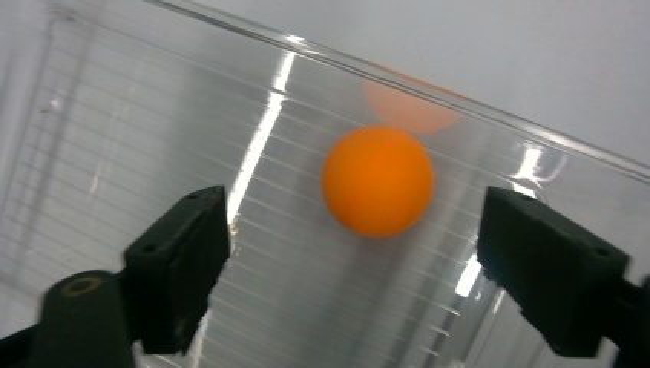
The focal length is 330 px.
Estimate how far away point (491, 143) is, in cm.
14.3
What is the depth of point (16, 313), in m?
0.191
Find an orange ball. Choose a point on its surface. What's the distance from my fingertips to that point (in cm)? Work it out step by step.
Where the fingertips would meet: at (353, 206), depth ≈ 11.4 cm
Orange ball: at (377, 170), depth ≈ 11.1 cm
Ahead = object depth - fingertip depth = 11.1 - 11.4 = -0.3 cm
Right of the fingertips ≈ 0.8 cm
Down from the fingertips ≈ -1.2 cm
Straight-line distance = sqrt(ahead^2 + right^2 + down^2) = sqrt((-0.3)^2 + 0.8^2 + (-1.2)^2) = 1.5 cm
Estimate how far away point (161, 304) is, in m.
0.066
